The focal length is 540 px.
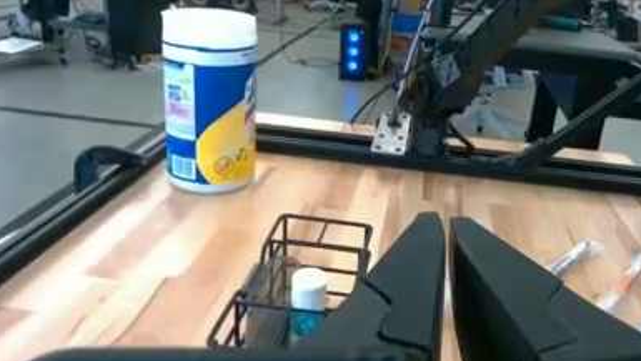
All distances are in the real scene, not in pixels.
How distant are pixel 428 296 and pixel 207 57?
476 mm

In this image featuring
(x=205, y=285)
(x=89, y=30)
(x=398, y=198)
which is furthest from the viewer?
(x=89, y=30)

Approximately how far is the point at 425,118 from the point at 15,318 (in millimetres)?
478

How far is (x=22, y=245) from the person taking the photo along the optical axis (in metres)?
0.47

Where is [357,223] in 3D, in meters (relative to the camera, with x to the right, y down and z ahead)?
(0.036, 0.040, 0.513)

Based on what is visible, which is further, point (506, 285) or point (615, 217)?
point (615, 217)

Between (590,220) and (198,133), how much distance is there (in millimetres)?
411

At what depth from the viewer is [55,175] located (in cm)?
227.9

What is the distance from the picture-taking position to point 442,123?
68.6cm

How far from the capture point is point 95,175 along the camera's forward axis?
0.59m

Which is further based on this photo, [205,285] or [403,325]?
[205,285]

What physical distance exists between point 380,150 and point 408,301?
1.966ft

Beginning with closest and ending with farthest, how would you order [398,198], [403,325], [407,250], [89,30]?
[403,325] < [407,250] < [398,198] < [89,30]

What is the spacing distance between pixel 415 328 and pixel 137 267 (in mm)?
431

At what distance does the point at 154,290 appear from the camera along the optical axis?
1.438ft

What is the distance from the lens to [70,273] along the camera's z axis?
17.87 inches

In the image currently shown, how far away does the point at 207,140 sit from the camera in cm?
54.2

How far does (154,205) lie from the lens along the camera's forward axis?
1.786 ft

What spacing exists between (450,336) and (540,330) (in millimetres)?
355

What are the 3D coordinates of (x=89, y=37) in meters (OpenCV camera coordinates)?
(-1.535, -0.968, 3.788)

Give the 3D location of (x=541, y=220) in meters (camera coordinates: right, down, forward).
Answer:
(0.230, 0.042, 0.539)

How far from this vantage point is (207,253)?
48.0 cm
